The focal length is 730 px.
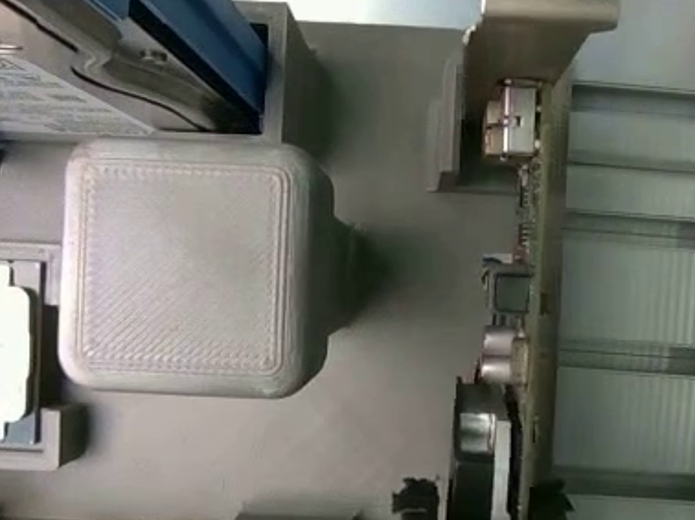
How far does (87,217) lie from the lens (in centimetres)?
8.4

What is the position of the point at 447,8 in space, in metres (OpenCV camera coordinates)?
(0.031, -0.078, 0.225)

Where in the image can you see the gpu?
[526, 263]

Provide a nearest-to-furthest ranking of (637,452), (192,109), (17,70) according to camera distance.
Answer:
(17,70) → (192,109) → (637,452)

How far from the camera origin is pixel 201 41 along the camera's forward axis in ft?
0.469

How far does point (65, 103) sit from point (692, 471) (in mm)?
201

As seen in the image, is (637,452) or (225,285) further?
(637,452)

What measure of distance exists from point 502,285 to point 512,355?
15 mm

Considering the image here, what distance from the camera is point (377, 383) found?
0.220m

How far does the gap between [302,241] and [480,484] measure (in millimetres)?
78

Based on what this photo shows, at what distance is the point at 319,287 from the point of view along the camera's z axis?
85 mm

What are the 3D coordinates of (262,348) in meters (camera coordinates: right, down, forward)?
(-0.009, 0.010, 0.080)

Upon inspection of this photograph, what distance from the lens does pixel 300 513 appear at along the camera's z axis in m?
0.221

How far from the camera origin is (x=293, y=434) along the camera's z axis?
222mm

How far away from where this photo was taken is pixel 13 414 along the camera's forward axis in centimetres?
21.5

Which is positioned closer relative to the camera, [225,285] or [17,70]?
[225,285]

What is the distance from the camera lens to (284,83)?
18.4cm
